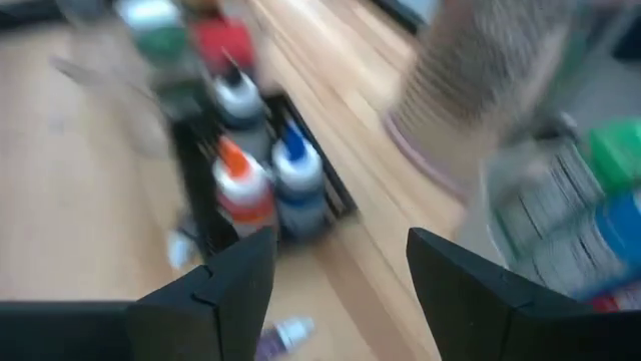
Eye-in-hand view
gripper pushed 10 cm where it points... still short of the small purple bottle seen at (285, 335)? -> no
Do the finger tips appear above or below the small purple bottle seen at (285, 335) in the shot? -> above
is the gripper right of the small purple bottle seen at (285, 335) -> yes
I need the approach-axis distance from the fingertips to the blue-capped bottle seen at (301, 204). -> 10.6 cm
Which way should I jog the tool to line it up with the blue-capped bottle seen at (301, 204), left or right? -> left
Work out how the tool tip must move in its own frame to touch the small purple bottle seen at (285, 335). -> left 3.3 cm, down 12.4 cm, forward 7.9 cm
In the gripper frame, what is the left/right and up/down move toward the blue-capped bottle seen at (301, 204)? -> left 2.2 cm, down 3.6 cm
